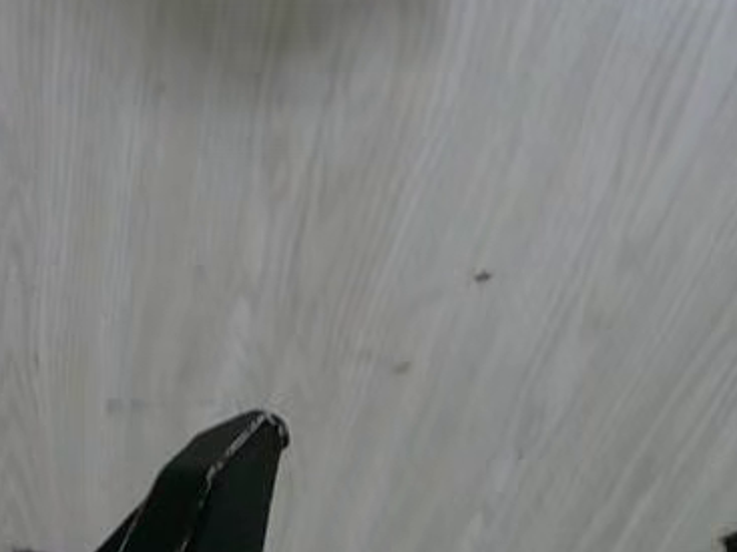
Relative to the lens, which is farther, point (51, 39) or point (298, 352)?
point (298, 352)

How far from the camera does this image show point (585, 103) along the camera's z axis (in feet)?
1.217

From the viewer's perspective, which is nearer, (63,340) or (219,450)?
(219,450)

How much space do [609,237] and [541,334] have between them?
69 millimetres

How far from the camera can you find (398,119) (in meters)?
0.395

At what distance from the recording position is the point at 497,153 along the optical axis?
0.393 m

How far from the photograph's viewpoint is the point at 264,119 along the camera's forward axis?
41.1 centimetres

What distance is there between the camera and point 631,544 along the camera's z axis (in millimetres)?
508

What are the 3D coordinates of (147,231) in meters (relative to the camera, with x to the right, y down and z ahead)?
(-0.118, -0.024, 0.462)

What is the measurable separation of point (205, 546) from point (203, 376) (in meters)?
0.436

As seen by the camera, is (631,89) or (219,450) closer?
(219,450)

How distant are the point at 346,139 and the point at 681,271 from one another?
18.2 centimetres

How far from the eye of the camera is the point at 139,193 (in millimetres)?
451

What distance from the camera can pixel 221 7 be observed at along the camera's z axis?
0.387 meters

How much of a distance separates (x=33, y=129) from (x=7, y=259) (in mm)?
90

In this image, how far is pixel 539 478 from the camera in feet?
1.631

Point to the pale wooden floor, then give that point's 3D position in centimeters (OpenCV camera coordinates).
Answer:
(416, 115), at (2.4, -7.6, 39.2)

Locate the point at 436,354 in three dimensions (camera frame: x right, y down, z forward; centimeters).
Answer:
(3.9, 4.4, 46.3)
